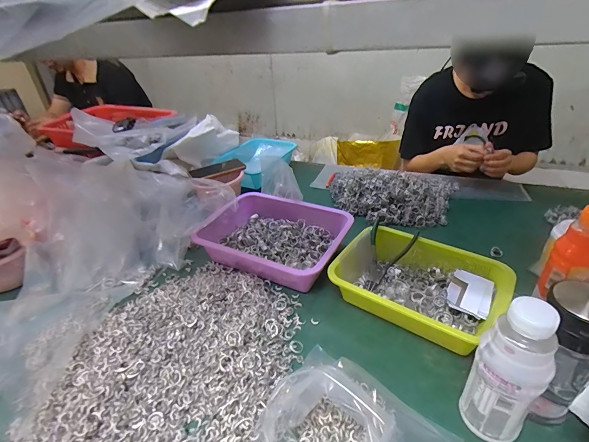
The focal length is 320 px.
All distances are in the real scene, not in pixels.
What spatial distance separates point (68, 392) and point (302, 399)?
0.359 meters

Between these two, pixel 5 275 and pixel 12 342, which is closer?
pixel 12 342

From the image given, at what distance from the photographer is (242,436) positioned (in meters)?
0.400

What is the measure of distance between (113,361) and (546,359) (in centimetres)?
54.8

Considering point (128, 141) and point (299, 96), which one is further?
point (299, 96)

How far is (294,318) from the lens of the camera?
56.9cm

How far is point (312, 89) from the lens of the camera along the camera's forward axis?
73.81 inches

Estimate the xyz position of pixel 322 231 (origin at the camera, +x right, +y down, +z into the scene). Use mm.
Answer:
(62, 24, 719)

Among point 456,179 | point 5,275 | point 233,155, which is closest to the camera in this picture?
point 5,275

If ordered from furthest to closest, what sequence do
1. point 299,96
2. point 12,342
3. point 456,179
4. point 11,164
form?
1. point 299,96
2. point 456,179
3. point 11,164
4. point 12,342

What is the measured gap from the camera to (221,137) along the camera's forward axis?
1027mm

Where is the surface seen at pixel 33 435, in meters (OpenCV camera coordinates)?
(-0.344, 0.283, 0.425)

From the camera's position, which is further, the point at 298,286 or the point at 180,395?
the point at 298,286

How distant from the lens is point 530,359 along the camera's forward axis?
0.313m

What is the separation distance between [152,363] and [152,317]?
94 mm

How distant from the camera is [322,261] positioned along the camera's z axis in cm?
57.8

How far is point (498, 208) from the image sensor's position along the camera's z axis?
2.617 feet

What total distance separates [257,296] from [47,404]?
1.111ft

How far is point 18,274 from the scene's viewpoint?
680 millimetres

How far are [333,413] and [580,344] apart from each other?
11.24 inches

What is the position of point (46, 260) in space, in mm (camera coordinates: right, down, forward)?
(-489, 78, 634)

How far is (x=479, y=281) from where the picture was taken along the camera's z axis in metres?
0.547

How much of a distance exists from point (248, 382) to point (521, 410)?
12.71 inches
